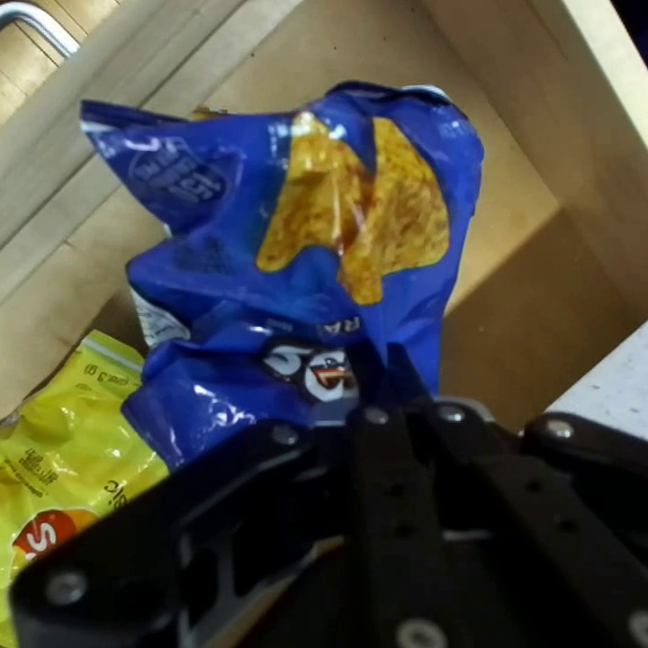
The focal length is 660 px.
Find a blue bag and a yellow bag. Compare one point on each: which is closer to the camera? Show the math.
Blue bag: at (234, 242), depth ≈ 13.6 cm
Yellow bag: at (61, 469), depth ≈ 28.2 cm
Depths: 13.6 < 28.2
Closer to the camera: blue bag
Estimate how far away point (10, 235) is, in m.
0.186
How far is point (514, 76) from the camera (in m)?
0.249
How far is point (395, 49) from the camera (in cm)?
27.6
